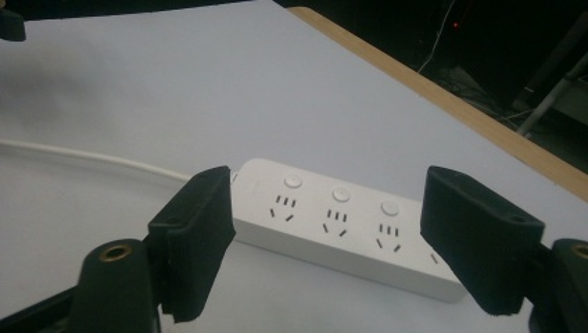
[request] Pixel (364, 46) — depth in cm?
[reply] About 52.3 centimetres
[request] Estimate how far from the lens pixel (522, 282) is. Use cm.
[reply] About 7.0 centimetres
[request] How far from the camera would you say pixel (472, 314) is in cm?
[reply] About 22.6 centimetres
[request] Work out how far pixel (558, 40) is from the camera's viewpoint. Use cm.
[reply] About 137.4 centimetres
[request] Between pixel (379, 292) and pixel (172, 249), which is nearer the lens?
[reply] Pixel (172, 249)
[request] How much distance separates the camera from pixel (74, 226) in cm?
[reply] About 23.0 centimetres
